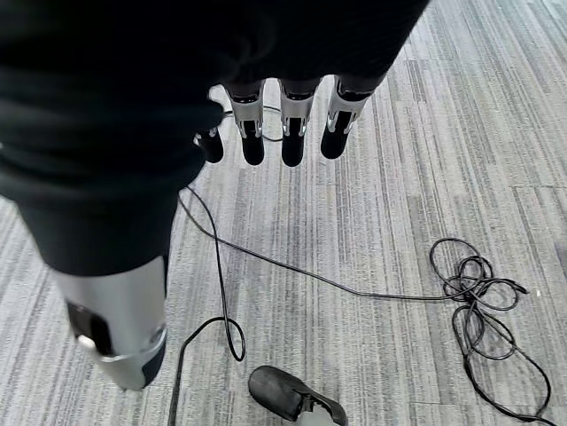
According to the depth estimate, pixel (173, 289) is 0.692 m from the camera.
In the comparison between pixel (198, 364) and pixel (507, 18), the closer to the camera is pixel (198, 364).
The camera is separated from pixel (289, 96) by 0.137 m.
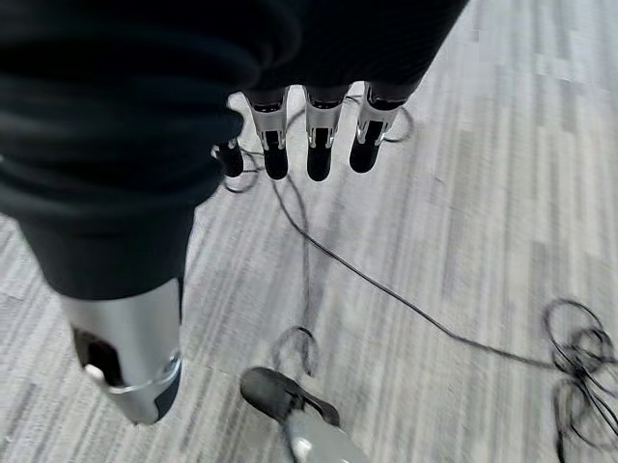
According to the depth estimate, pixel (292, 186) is 0.756 m from the camera.
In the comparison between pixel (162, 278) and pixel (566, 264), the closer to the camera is pixel (162, 278).
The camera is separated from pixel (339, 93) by 0.123 m.
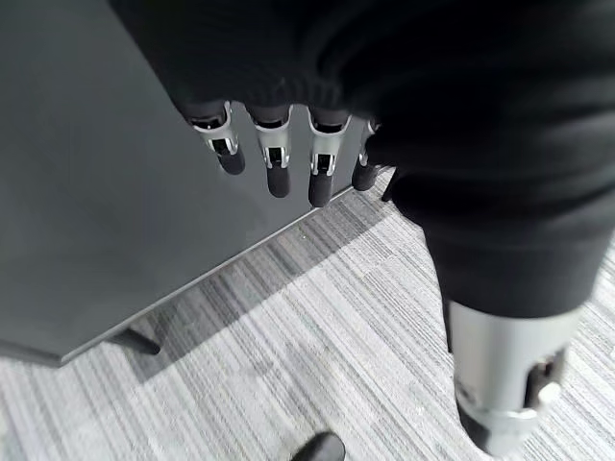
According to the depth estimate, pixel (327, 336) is 0.668 m from the camera.
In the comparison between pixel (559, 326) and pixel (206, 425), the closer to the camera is pixel (559, 326).
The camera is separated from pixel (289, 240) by 0.774 m.
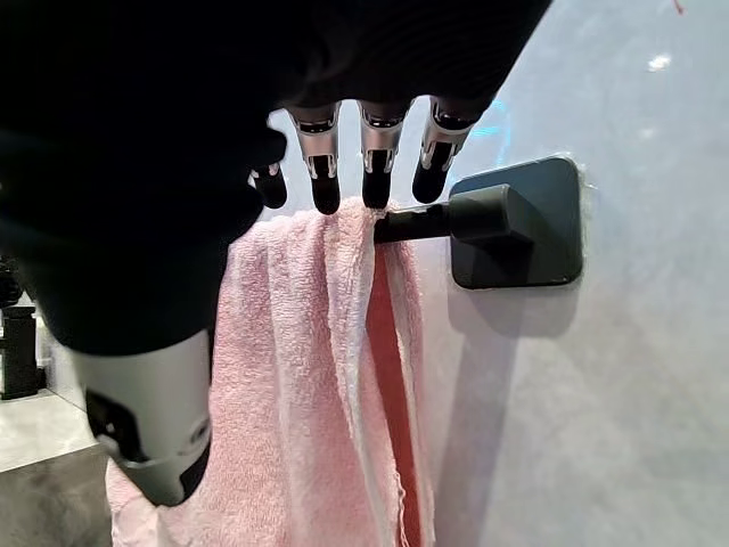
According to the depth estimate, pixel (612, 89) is 0.216 m from the camera.
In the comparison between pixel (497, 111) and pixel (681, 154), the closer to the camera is pixel (681, 154).
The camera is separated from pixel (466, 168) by 0.270 m.
